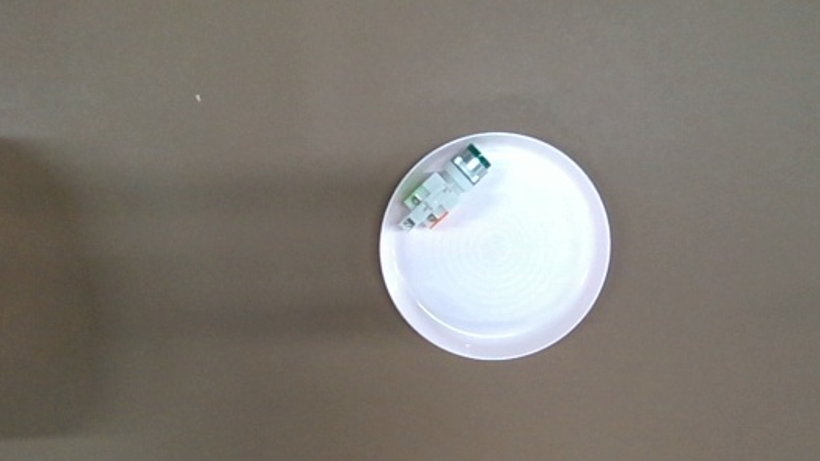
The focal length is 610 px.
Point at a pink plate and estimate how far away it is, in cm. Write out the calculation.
Pixel: (504, 260)
Endpoints: (379, 246), (610, 246)
Size in the image = 610 − 379 = 231 px
Actual size ≈ 18.5 cm
Depth = focal length × actual size ÷ size in the image = 610 × 18.5 ÷ 231 = 48.9 cm
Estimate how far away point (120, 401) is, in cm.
52.5
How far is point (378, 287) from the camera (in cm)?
50.4
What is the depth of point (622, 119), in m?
0.473
